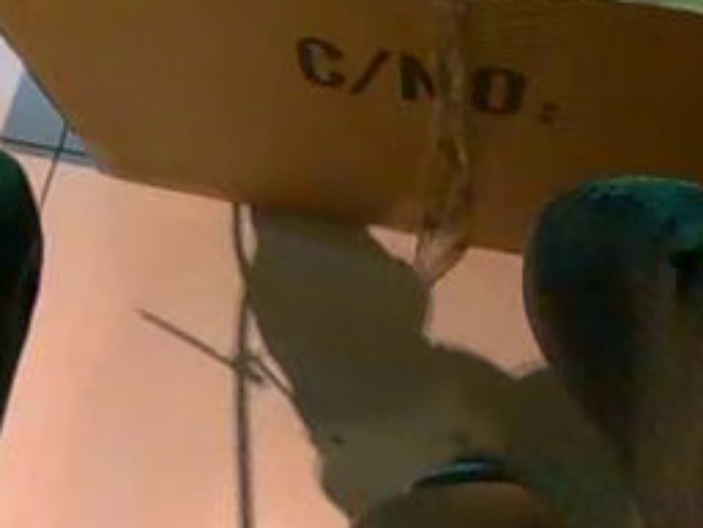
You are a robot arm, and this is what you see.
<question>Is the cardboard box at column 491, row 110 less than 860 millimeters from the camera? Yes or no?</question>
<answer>yes</answer>
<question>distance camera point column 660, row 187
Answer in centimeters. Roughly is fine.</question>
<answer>It's about 9 centimeters away.</answer>
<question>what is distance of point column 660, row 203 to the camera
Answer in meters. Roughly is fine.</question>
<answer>Somewhere near 0.09 meters.</answer>
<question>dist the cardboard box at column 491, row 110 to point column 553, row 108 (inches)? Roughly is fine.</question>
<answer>Estimated: 1 inch.</answer>
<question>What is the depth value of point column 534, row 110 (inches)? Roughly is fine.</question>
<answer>Close to 20 inches.</answer>
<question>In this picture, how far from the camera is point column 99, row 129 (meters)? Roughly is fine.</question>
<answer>0.68 meters or so.</answer>
